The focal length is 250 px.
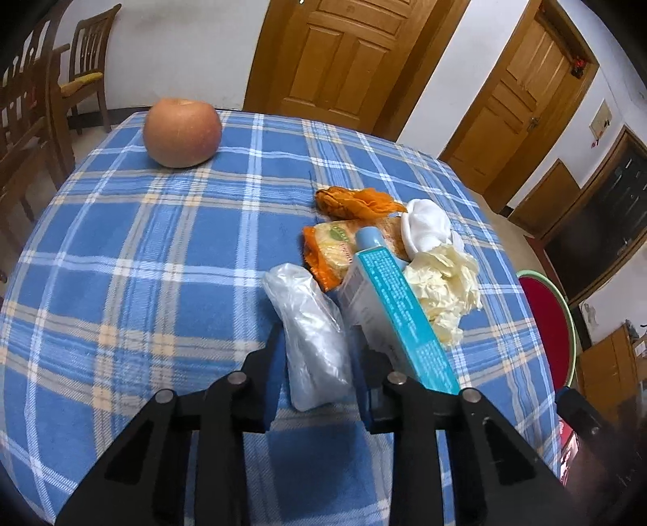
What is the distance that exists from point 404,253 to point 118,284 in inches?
7.97

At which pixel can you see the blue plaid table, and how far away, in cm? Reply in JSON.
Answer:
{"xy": [141, 262], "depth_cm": 13.3}

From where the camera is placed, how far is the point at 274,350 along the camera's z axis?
98 millimetres

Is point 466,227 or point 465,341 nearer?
point 465,341

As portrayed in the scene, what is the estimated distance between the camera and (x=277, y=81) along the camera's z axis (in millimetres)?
1262

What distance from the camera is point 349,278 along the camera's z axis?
136 millimetres

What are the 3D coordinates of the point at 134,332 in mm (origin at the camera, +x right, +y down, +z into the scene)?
(-106, 37, 109)

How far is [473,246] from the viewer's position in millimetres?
259

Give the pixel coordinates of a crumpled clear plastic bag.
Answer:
(311, 328)

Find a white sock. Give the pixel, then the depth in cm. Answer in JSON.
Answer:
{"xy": [424, 227], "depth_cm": 16.9}

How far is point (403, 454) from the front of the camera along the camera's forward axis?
47mm

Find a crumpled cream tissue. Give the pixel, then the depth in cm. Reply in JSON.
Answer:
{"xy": [442, 291], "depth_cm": 13.0}

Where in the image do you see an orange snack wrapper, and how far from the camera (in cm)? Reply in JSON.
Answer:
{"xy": [335, 251], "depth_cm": 15.8}

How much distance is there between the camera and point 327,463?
10.1cm

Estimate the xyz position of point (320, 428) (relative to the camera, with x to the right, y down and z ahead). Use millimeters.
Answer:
(0, 85, 112)

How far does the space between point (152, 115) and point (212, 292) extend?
16.2 centimetres

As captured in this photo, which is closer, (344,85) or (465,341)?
(465,341)

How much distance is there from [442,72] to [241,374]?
5.493 feet

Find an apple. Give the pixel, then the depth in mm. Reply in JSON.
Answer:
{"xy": [182, 131], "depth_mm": 157}

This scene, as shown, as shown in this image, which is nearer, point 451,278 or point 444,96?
point 451,278

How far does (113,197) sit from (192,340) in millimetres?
150

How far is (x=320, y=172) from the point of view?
244 mm

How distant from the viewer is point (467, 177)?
185.9 cm
